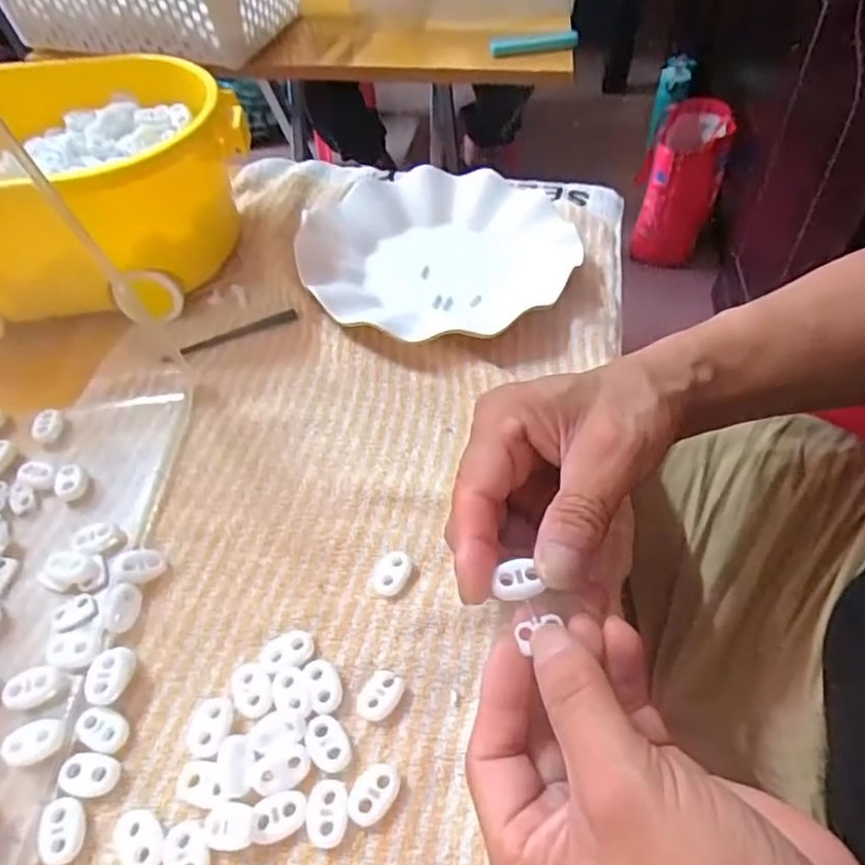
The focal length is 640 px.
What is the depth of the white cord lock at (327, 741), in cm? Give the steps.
Opposite edges: (327, 714), (327, 775)
True size ≈ 2.4 cm
Size in the image = 775 − 714 = 61 px
Depth = focal length × true size ÷ size in the image = 640 × 2.4 ÷ 61 = 25.2 cm
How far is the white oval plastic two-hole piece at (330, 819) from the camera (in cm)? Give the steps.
Opposite edges: (326, 779), (326, 851)
True size ≈ 2.7 cm
Size in the image = 851 − 779 = 72 px
Depth = focal length × true size ÷ size in the image = 640 × 2.7 ÷ 72 = 24.0 cm
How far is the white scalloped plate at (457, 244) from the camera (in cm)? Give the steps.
Opposite edges: (295, 264), (582, 242)
True size ≈ 20.7 cm
Size in the image = √((582 − 295)² + (264 − 242)²) = 288 px
Depth = focal length × true size ÷ size in the image = 640 × 20.7 ÷ 288 = 46.0 cm
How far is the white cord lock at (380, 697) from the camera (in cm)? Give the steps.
Opposite edges: (393, 672), (366, 722)
True size ≈ 2.4 cm
Size in the image = √((393 − 366)² + (722 − 672)²) = 57 px
Depth = focal length × true size ÷ size in the image = 640 × 2.4 ÷ 57 = 26.9 cm
